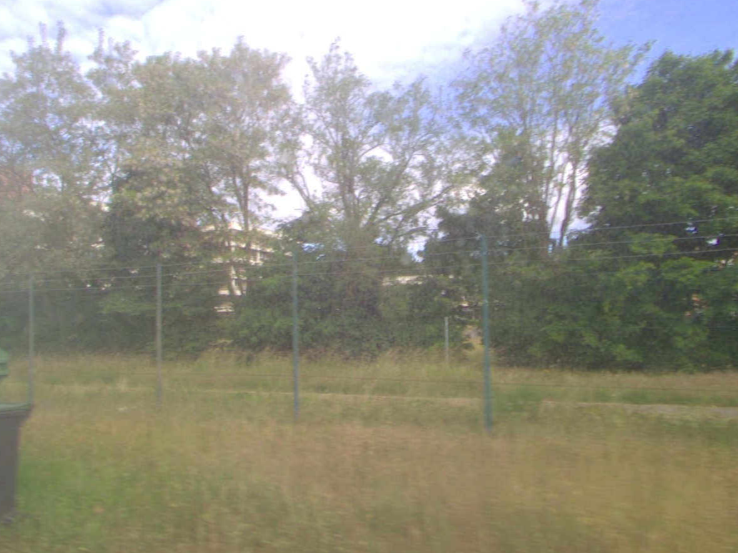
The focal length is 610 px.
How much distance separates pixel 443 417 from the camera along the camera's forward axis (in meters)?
8.85

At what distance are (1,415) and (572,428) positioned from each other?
6.44 meters

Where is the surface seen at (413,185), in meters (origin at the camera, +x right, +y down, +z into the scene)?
(1.80, -3.52, 25.01)

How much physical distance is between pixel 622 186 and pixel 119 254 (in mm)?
21231

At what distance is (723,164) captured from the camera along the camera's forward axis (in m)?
17.3

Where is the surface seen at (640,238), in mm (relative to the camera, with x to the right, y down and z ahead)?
(7432, -978, 17047)

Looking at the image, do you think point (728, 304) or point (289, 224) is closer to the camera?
point (728, 304)

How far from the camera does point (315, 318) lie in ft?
75.7

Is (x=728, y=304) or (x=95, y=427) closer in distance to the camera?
(x=95, y=427)

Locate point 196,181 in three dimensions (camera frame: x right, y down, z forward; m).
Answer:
(-6.65, -3.48, 23.67)

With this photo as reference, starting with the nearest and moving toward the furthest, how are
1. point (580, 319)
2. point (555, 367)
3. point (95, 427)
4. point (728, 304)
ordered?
1. point (95, 427)
2. point (728, 304)
3. point (580, 319)
4. point (555, 367)

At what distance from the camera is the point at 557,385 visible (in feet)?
50.8

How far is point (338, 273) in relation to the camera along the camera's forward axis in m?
24.4

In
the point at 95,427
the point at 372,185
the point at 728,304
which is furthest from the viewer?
the point at 372,185

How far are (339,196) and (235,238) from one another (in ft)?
19.6

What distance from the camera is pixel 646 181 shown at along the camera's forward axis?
18.7 meters

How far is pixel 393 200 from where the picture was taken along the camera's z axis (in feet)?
73.6

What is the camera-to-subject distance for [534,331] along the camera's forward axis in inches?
776

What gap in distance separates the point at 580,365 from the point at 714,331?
12.8ft

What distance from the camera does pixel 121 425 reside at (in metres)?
8.29

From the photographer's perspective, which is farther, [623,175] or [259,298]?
[259,298]

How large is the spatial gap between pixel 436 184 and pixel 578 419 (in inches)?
585

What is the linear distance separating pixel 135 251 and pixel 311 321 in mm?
9529
